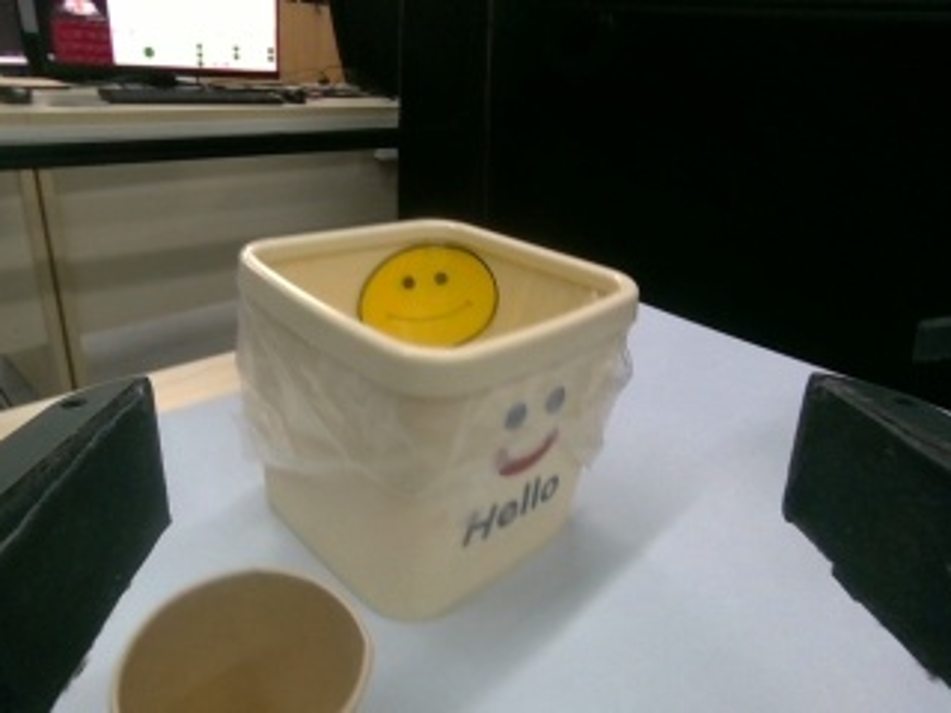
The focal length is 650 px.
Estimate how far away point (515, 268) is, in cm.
38.0
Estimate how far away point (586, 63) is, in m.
1.355
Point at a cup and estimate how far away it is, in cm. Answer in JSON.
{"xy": [254, 646], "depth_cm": 23.4}
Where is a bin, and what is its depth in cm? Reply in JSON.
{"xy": [426, 435], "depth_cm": 25.0}
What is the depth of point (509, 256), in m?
0.381
